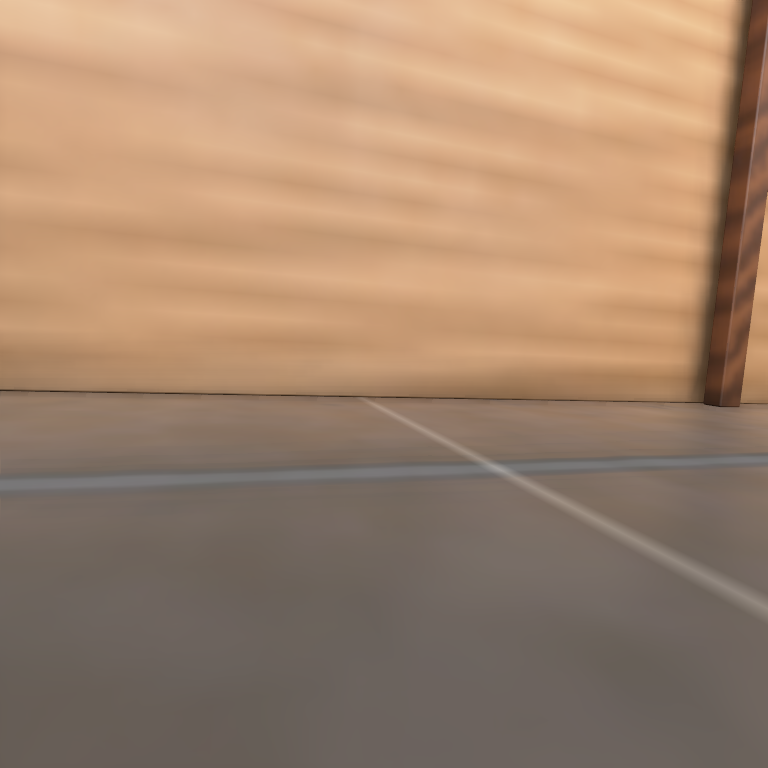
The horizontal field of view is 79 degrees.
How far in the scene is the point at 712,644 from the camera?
3.23 inches

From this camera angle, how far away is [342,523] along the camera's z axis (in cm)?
12.6

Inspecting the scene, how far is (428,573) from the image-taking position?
10.1 centimetres

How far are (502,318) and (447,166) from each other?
14.2 centimetres

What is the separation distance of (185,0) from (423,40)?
18.2 cm

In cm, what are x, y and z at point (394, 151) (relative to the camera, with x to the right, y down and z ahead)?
(0.9, -19.3, 38.7)

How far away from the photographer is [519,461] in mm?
206

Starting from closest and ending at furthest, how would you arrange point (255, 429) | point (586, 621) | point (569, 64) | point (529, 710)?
point (529, 710)
point (586, 621)
point (255, 429)
point (569, 64)

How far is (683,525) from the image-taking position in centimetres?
13.9

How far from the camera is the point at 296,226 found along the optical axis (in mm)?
369

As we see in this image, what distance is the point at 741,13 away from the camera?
482 mm

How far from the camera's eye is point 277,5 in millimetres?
348

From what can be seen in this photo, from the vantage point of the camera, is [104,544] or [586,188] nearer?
[104,544]

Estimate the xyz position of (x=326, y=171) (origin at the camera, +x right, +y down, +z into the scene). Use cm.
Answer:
(-4.6, -17.0, 37.2)

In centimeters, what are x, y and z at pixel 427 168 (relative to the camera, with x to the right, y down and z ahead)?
(3.7, -18.4, 39.7)

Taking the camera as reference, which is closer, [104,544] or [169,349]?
[104,544]

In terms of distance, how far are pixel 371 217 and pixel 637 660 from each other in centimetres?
36.4

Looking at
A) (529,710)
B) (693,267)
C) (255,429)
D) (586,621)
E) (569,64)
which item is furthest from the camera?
(693,267)

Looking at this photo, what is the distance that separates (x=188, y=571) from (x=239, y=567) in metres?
0.010

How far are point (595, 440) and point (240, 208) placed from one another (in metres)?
0.298

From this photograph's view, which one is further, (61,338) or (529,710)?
(61,338)

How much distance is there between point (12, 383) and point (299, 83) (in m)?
0.303

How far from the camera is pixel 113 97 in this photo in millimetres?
323
